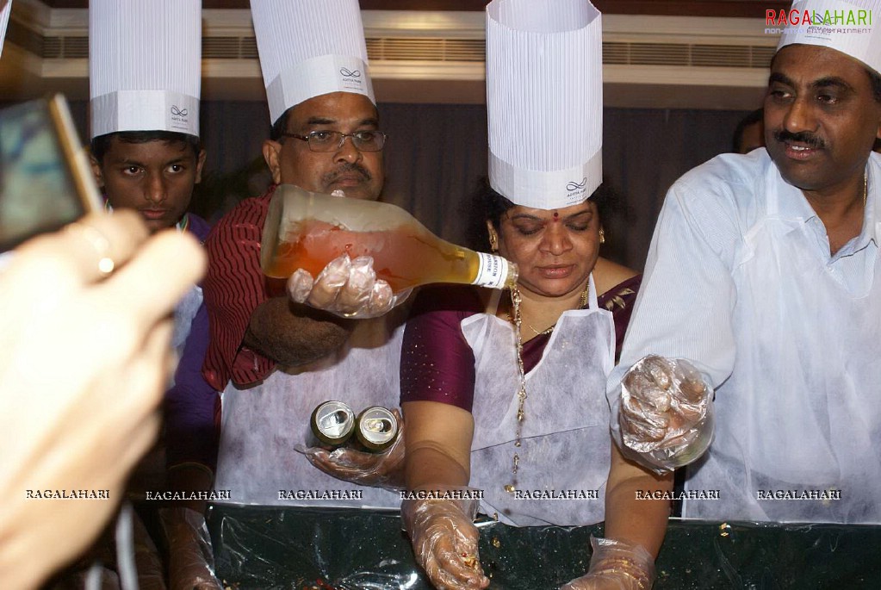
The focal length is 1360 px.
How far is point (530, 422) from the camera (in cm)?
192.2
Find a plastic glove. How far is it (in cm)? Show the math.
Position in the image: (345, 288)
Edges: (288, 282), (409, 296)
Size in the image = √((409 - 288)² + (296 - 282)²) = 122 px
Real size ≈ 13.5 cm
Distance from the camera = focal length · real size / size in the image = 1360 · 13.5 / 122 = 150.5 cm
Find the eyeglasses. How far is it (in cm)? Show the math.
Position in the image: (339, 139)
Edges: (282, 134), (384, 141)
Size in the image = √((384 - 282)² + (141 - 134)²) = 102 px
Real size ≈ 15.3 cm
Distance from the camera = focal length · real size / size in the image = 1360 · 15.3 / 102 = 204.0 cm
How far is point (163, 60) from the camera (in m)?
2.11
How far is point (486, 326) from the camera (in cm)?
191.7
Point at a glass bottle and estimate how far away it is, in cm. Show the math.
Position in the image: (373, 237)
Edges: (265, 223), (515, 272)
Size in the image = √((515 - 265)² + (272 - 223)²) = 255 px
Real size ≈ 28.6 cm
Distance from the camera = focal length · real size / size in the image = 1360 · 28.6 / 255 = 152.5 cm
